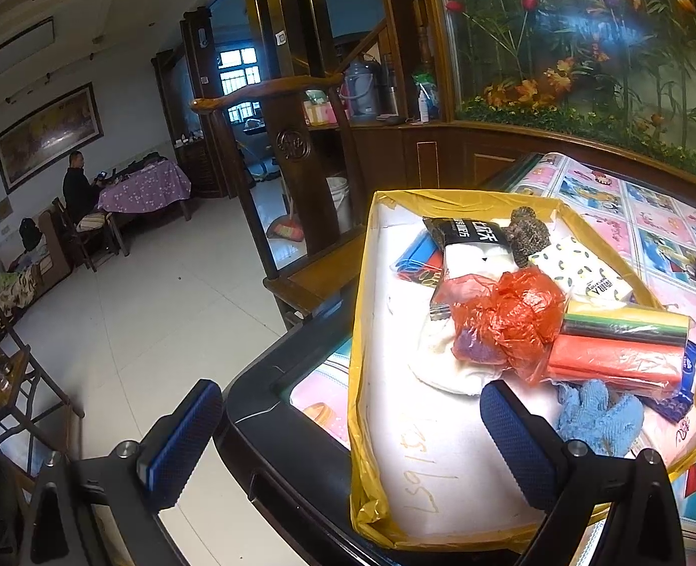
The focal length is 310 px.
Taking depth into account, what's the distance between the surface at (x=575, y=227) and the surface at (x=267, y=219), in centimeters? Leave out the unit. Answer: 265.6
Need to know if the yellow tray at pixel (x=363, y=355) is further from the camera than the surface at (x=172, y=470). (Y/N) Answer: Y
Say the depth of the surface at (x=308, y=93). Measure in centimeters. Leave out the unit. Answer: 173.4
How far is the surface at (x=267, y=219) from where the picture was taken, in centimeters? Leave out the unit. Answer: 268.3
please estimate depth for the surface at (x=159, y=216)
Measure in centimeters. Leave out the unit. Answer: 332.8
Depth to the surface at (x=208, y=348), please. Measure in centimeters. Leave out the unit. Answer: 139.0
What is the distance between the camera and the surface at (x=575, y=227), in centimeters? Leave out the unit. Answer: 26.7
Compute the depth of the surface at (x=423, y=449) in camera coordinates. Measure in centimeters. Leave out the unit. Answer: 14.1
